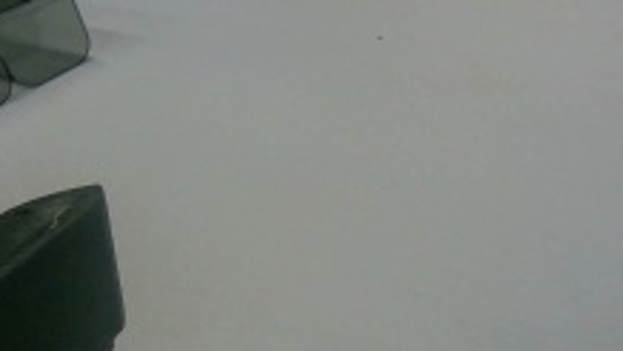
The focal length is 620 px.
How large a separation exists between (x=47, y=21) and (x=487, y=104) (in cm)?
28.7

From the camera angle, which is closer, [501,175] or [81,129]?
[501,175]

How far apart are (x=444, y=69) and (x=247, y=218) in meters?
0.147

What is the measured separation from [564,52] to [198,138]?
20.0 cm

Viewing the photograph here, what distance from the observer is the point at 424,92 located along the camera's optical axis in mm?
321

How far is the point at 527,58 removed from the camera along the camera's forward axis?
1.084 ft

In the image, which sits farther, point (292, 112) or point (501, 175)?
point (292, 112)

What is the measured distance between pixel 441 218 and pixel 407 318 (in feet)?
0.171

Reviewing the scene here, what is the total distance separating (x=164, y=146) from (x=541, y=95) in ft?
0.626

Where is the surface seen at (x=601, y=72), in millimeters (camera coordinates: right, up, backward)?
(147, 52, -303)

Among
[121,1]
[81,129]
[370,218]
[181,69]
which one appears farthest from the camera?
[121,1]

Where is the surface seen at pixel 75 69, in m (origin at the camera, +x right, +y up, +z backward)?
(-0.156, 0.070, -0.440)

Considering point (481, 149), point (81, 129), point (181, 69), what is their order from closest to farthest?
point (481, 149) < point (81, 129) < point (181, 69)

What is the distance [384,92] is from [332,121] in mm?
35

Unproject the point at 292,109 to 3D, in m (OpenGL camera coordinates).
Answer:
(-0.009, 0.035, -0.336)

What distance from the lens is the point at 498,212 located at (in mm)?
230

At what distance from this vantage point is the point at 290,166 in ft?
0.944

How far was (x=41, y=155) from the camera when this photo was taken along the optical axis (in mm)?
345

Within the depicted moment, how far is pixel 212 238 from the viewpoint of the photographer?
0.255 meters

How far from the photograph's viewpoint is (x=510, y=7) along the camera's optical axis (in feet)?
1.296

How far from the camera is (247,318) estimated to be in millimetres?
214

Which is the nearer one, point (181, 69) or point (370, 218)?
point (370, 218)

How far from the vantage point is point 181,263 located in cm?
24.6
